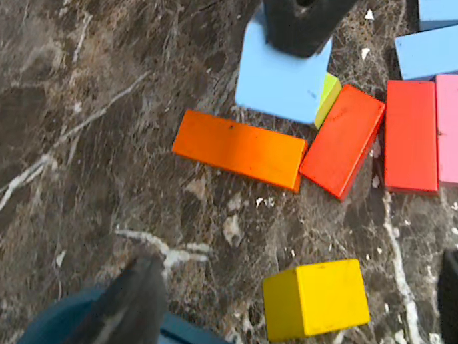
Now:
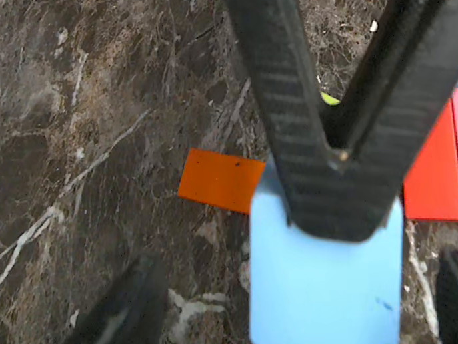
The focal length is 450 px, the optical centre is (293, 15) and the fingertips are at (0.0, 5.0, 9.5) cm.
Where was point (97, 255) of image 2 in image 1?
[87, 202]
